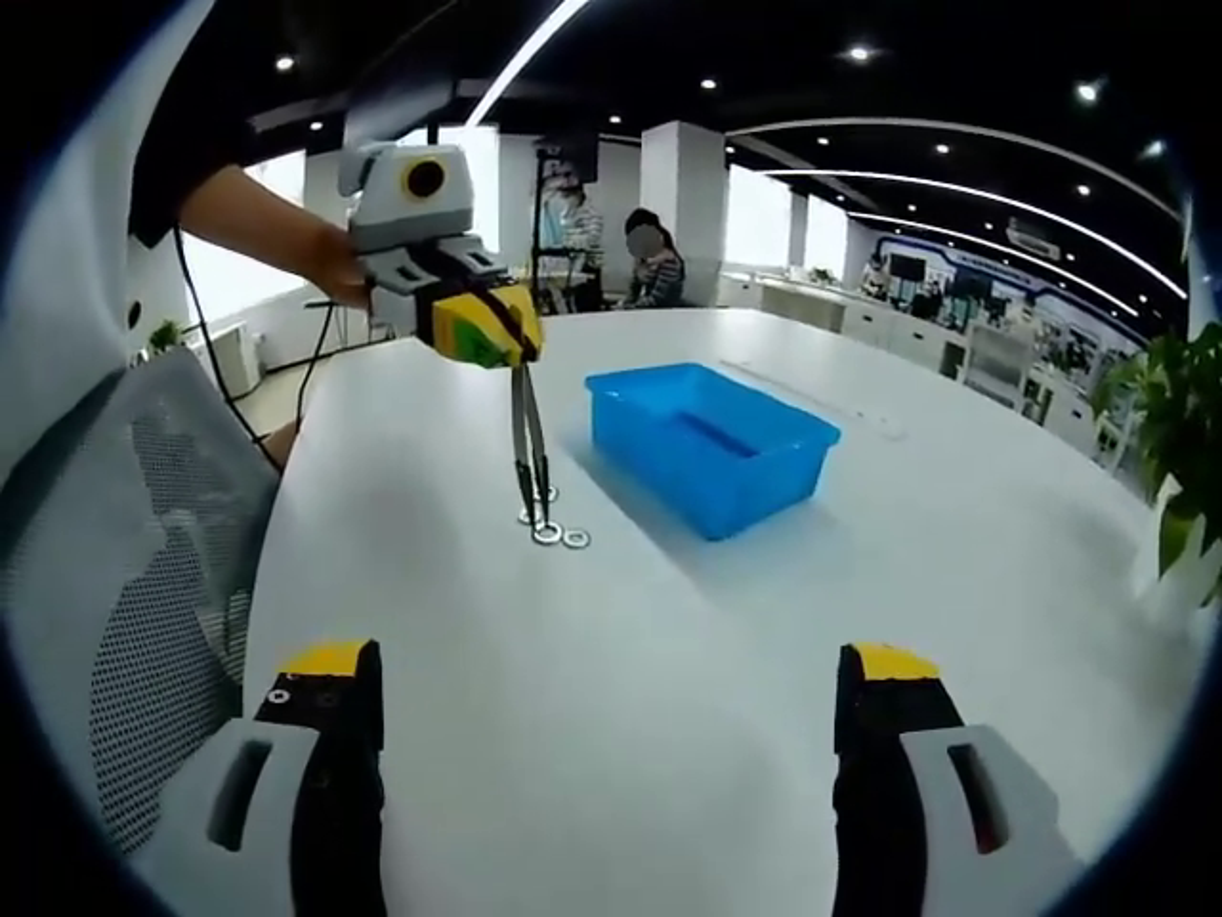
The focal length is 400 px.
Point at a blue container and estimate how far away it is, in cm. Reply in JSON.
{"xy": [711, 478], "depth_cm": 21.7}
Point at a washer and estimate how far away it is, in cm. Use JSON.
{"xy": [548, 533], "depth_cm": 23.5}
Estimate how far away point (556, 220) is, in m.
1.79
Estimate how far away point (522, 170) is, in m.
3.57
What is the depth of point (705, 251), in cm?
409.4
